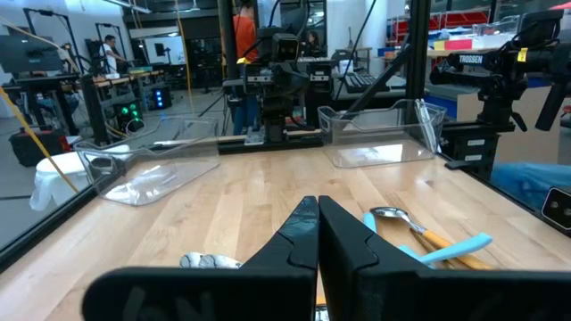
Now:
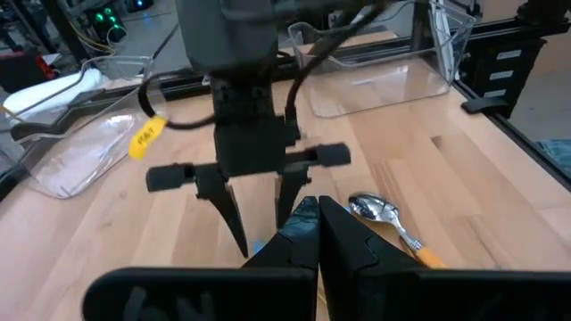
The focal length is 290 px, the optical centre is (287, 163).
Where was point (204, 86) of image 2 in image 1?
[246, 146]
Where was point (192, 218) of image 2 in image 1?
[250, 218]
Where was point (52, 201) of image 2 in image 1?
[128, 207]
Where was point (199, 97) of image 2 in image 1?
[241, 154]
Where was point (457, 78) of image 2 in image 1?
[439, 151]
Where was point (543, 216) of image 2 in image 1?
[506, 220]
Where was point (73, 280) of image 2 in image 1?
[159, 250]
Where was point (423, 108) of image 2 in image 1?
[417, 166]
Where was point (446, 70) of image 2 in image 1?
[431, 145]
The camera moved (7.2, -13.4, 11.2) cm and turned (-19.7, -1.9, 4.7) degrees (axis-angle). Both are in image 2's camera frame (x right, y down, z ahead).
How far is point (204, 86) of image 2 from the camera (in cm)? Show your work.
In image 1: (246, 146)
Lens distortion: small
Without the rotation = (246, 146) rotated by (19.7, 1.9, -4.7) degrees = (247, 43)
Disparity in x = 247 - 204 = 43 px
Pixels from centre = 247 - 287 = -40 px
Depth = (focal length * move right - pixels from centre * move ahead) / disparity = (290 * 7.2 - (-40) * 11.2) / 43 = (2088 - (-448)) / 43 = 2536 / 43 = 59.0 cm
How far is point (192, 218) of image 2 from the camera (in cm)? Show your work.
In image 1: (250, 218)
Lens distortion: small
Without the rotation = (250, 218) rotated by (19.7, 1.9, -4.7) degrees = (261, 120)
Disparity in y = 120 - 218 = -98 px
Pixels from centre = 120 - 163 = -43 px
Depth = (focal length * move down - pixels from centre * move ahead) / disparity = (290 * (-13.4) - (-43) * 11.2) / (-98) = (-3886 - (-481.6)) / (-98) = -3404.4 / (-98) = 34.7 cm
